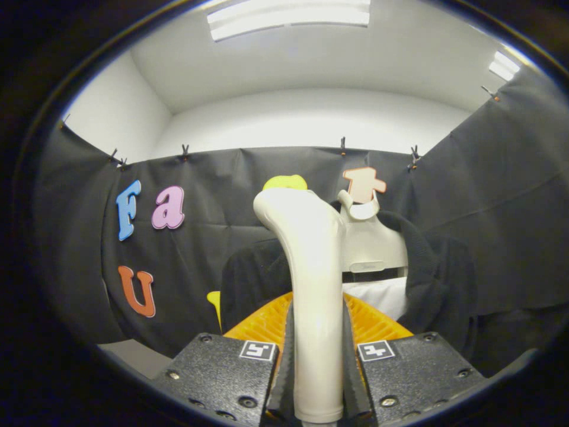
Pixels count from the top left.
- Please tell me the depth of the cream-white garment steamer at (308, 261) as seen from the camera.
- about 11.2 cm
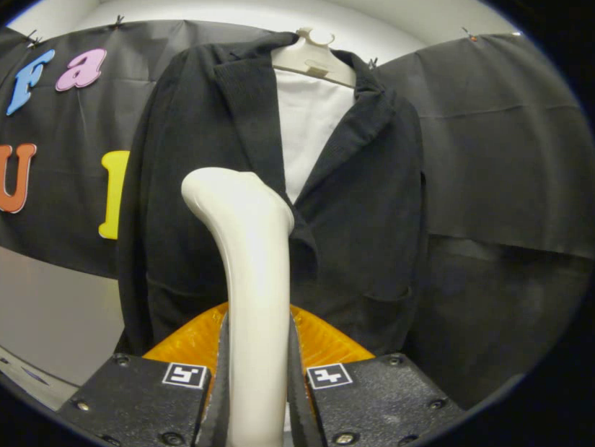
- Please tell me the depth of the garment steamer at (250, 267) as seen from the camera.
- about 11.2 cm
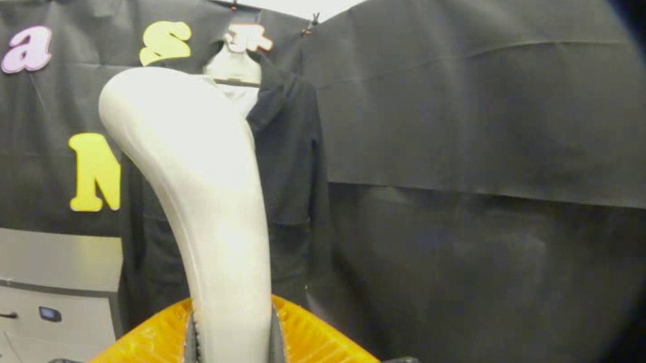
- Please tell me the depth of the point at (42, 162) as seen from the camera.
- about 45.2 cm
